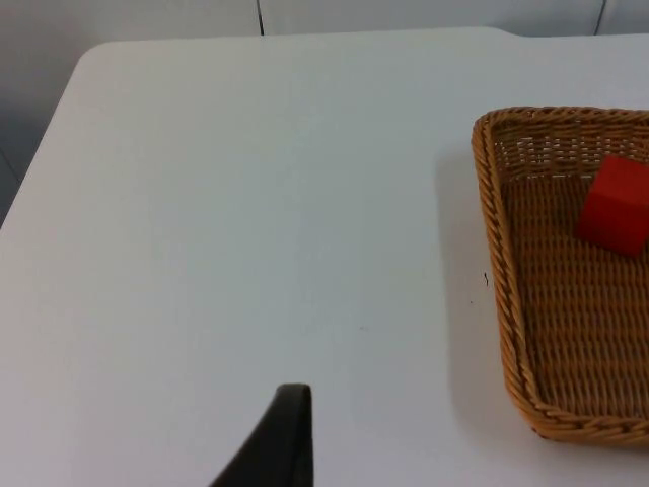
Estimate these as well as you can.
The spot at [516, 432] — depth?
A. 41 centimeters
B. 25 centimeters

A

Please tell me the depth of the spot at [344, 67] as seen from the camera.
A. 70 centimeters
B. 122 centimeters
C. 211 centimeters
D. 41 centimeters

A

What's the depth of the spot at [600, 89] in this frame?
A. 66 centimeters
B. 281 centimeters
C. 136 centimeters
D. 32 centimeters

A

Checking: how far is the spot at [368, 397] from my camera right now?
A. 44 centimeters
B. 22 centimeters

A

